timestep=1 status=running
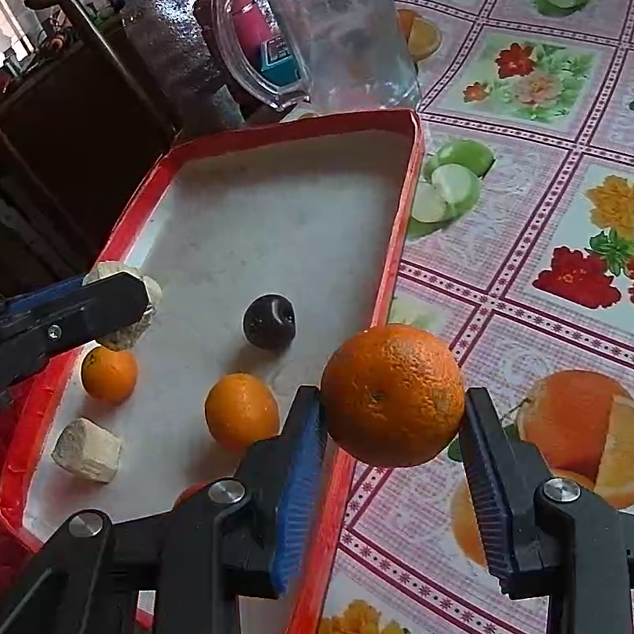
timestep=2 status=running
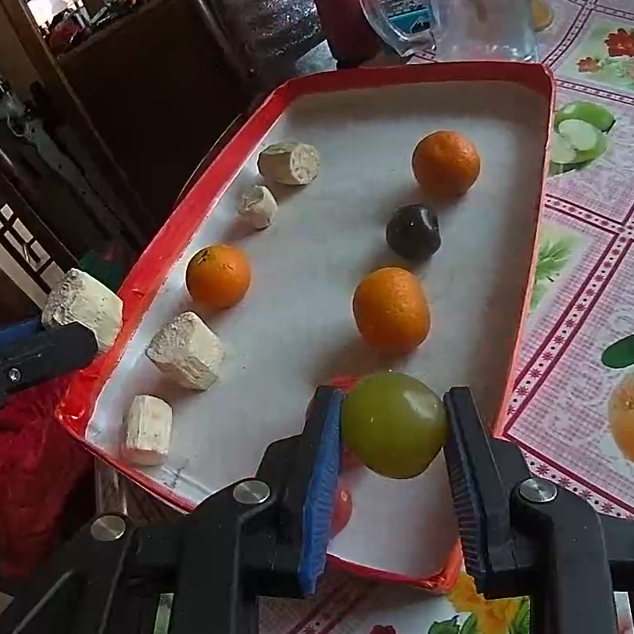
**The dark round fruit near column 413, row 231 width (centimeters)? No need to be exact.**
The width of the dark round fruit near column 413, row 231 is 3 cm.

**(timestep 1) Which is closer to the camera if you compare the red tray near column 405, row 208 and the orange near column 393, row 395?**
In the depth comparison of the red tray near column 405, row 208 and the orange near column 393, row 395, the closer one is the orange.

